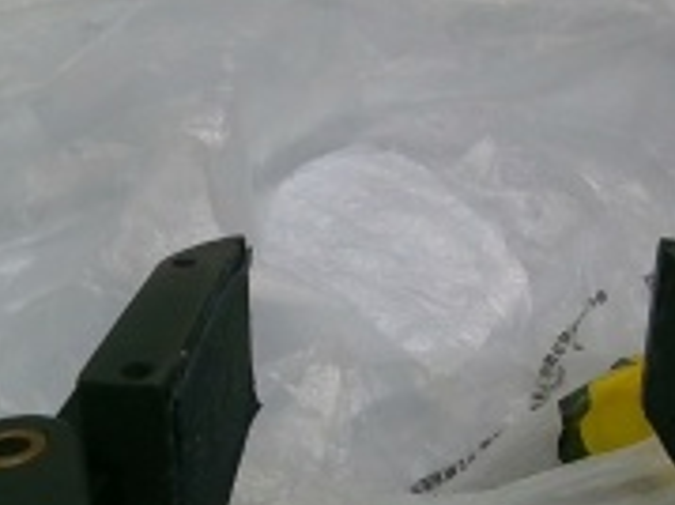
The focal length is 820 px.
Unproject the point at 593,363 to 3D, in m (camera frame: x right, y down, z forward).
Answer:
(0.063, 0.027, 0.198)

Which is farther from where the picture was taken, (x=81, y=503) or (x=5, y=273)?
(x=5, y=273)

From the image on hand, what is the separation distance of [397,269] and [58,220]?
0.272 feet

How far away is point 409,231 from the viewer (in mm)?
218

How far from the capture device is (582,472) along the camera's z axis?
0.145 m

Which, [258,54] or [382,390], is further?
[258,54]

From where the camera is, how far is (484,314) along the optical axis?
0.206 m

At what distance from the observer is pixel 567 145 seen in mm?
243

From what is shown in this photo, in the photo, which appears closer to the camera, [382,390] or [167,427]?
[167,427]

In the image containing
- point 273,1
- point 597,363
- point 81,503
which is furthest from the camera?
point 273,1

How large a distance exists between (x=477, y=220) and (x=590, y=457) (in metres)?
0.088

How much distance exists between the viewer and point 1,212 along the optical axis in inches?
7.52

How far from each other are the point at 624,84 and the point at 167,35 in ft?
0.465

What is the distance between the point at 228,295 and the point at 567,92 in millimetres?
189

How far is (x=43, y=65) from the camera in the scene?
0.203 meters

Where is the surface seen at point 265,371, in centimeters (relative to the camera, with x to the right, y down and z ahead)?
(-1.5, 2.6, 18.0)

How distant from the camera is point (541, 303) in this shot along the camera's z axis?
20.8 cm

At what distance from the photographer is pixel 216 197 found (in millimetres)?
175

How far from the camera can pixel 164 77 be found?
213 mm

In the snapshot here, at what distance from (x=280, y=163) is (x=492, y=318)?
70 mm

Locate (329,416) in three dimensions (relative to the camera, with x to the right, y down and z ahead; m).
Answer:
(-0.001, 0.036, 0.178)

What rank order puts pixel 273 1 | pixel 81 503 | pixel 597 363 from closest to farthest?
pixel 81 503
pixel 597 363
pixel 273 1

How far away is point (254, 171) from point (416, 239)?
0.046m
